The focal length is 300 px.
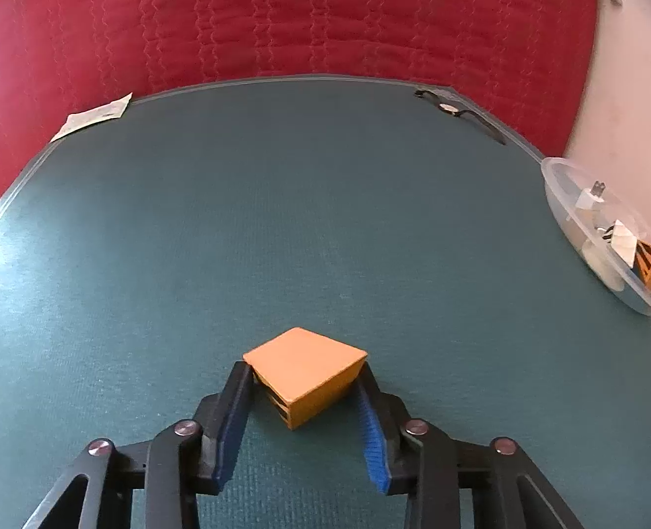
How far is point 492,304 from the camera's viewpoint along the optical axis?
15.8 centimetres

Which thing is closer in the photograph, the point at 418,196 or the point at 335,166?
the point at 418,196

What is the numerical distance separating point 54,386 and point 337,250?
178 mm

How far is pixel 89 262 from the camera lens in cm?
15.9

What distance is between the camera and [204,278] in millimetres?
156

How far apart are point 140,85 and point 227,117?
0.28 metres

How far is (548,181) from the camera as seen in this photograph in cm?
21.6

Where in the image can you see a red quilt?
(278, 8)

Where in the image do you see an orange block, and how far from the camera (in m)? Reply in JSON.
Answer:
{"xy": [303, 373], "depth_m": 0.103}

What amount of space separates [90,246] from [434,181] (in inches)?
10.75

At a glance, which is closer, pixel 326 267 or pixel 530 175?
pixel 326 267

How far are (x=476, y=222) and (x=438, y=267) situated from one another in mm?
68

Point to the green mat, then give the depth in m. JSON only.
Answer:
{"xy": [253, 215], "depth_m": 0.194}

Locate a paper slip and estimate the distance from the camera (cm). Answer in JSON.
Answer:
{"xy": [95, 117], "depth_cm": 35.4}

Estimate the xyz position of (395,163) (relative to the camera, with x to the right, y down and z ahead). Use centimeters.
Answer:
(6.3, -9.0, 25.8)

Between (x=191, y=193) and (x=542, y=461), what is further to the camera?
(x=191, y=193)

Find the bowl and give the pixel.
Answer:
(559, 166)

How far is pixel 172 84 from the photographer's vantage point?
431 mm

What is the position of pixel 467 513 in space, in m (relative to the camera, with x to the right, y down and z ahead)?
(0.061, 0.098, 0.083)

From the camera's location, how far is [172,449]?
0.06 metres

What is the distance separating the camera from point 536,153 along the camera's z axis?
0.35m

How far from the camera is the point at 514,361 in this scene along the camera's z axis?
0.439ft
